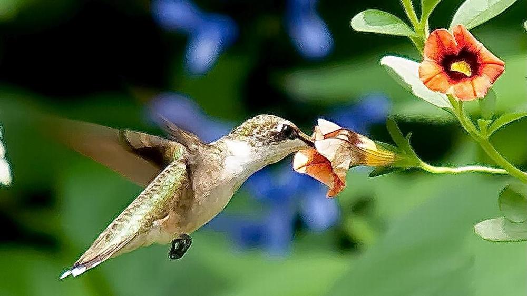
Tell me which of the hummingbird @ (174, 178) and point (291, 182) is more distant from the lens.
point (291, 182)

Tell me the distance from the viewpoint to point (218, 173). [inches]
10.8 in

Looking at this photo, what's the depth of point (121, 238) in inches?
10.6 in

